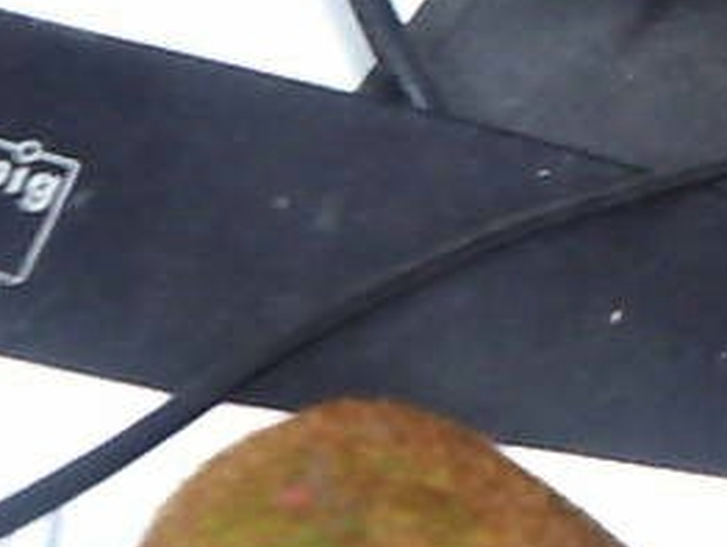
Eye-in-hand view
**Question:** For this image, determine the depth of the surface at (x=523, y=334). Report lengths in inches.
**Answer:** Approx. 6.4 in

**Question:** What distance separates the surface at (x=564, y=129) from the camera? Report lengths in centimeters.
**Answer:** Approx. 18.0 cm

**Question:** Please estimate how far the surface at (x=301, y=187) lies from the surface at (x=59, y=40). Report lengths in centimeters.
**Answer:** Approx. 4.3 cm

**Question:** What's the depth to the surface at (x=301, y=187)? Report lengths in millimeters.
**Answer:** Approx. 172 mm

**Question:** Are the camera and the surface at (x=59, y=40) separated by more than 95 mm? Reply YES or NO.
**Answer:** YES

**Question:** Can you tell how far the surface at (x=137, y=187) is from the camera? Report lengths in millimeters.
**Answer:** Approx. 171 mm

